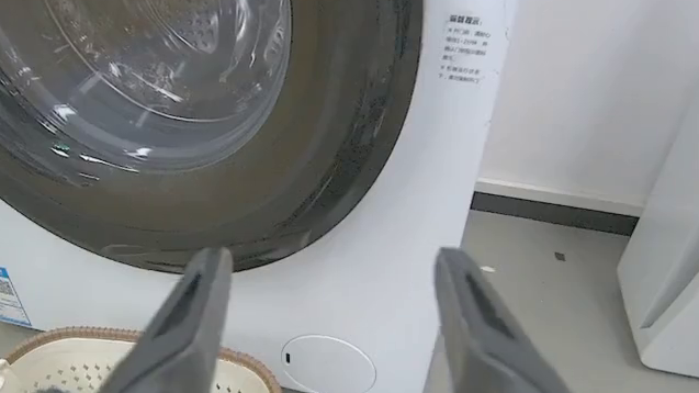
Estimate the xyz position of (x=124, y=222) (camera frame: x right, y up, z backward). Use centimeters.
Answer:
(-21.4, -2.4, -50.4)

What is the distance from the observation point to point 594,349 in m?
0.788

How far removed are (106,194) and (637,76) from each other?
2.598 feet

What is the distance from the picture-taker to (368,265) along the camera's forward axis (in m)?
0.518

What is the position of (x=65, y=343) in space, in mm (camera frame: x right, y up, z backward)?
(-304, -156, -553)

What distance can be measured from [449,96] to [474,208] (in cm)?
66.9

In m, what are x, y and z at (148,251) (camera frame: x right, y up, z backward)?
(-0.194, -0.053, -0.513)

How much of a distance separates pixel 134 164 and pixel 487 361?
0.499m

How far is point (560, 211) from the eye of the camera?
3.338 ft

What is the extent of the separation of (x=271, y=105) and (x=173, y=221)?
0.465 feet

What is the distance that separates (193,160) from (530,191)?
700 millimetres

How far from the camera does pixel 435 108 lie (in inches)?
16.48

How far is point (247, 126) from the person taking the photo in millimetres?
474

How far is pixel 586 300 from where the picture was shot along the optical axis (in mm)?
877

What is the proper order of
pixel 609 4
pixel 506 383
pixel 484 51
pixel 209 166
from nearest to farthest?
1. pixel 506 383
2. pixel 484 51
3. pixel 209 166
4. pixel 609 4

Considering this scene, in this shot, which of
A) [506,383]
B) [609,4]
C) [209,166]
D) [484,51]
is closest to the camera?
[506,383]

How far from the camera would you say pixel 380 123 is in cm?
39.1

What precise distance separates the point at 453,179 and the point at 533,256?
580 millimetres

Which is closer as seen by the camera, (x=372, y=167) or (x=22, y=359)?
(x=372, y=167)

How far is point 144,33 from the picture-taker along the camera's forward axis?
48.7cm

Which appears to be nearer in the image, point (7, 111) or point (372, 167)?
point (372, 167)

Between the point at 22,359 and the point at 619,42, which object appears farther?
the point at 619,42

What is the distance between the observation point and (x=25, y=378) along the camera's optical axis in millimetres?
531
